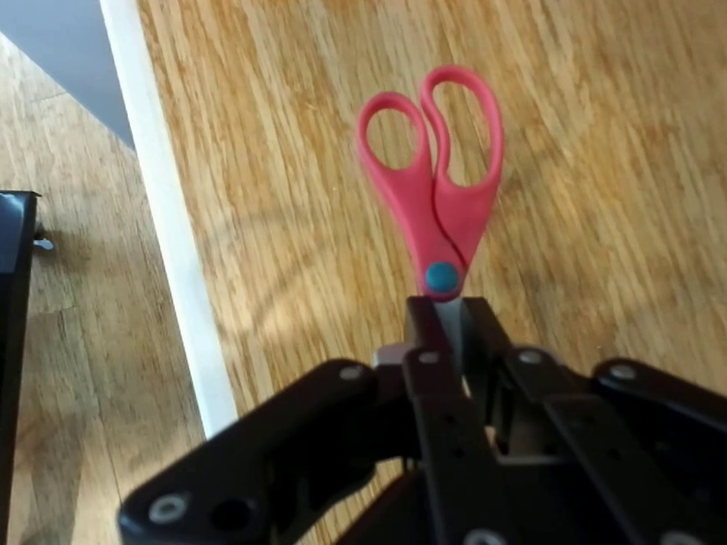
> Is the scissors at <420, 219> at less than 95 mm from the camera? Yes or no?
No
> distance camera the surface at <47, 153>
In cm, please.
101.2 cm
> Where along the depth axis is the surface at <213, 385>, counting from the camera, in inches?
9.7 in
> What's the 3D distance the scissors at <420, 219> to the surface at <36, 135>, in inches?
42.3 in
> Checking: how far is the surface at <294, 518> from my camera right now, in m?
0.100 m
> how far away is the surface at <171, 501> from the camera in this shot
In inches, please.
3.3 in
